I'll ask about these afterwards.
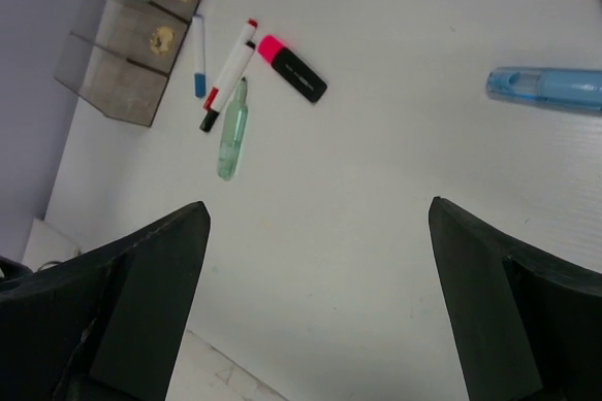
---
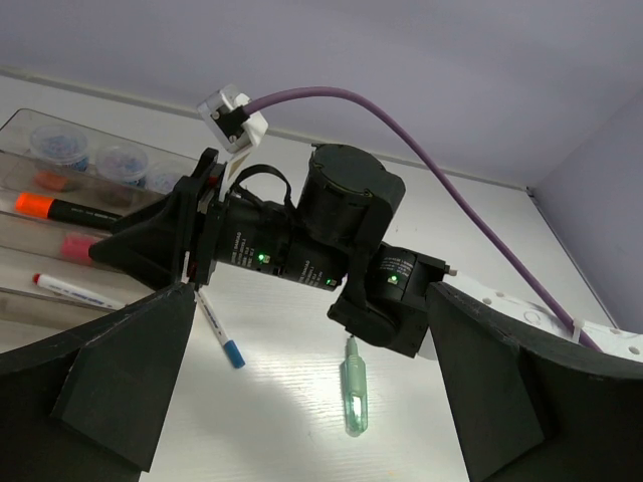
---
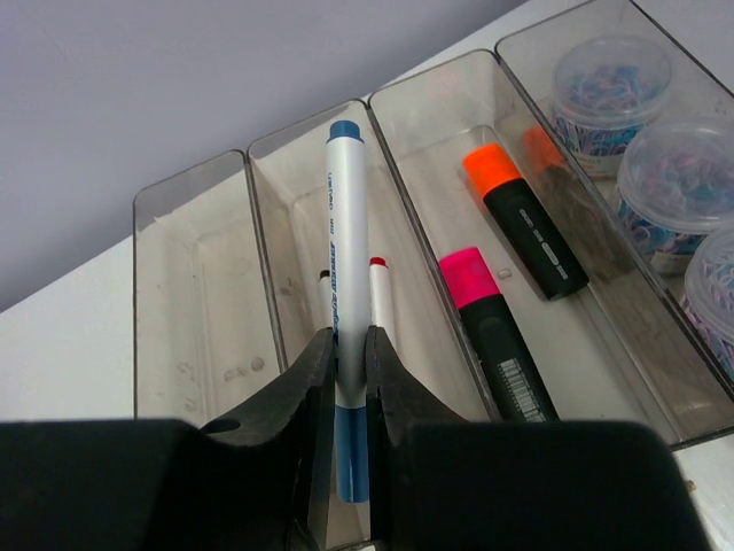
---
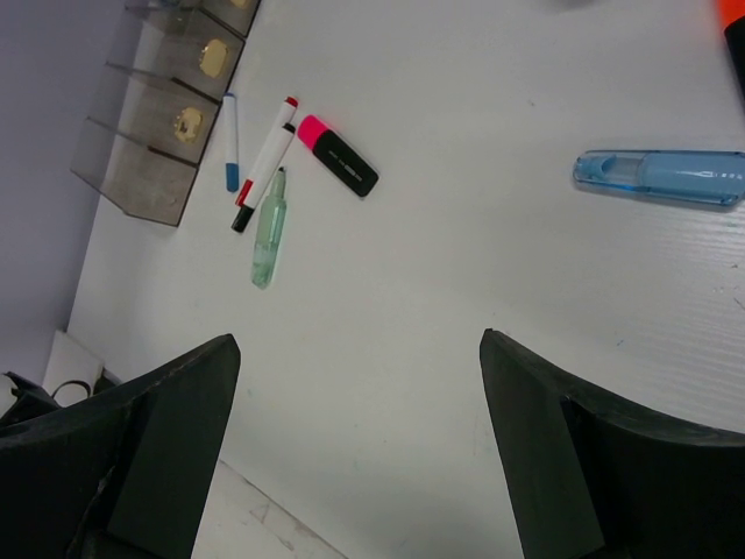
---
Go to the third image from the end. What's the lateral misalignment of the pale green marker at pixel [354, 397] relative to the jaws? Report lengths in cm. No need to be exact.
Right: 4 cm.
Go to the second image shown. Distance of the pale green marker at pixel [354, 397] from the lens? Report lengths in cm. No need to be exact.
46 cm.
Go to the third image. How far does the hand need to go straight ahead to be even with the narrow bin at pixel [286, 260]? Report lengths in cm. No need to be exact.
10 cm.
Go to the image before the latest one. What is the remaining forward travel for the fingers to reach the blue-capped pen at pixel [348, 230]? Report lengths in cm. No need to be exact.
2 cm.
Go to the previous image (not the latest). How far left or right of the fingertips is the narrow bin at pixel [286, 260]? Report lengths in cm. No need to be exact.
Left: 4 cm.
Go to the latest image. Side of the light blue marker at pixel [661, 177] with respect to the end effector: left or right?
Right.
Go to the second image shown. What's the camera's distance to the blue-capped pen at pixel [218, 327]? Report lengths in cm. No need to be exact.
44 cm.
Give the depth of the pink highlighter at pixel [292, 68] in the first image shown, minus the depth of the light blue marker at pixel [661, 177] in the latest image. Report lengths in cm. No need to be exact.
18 cm.
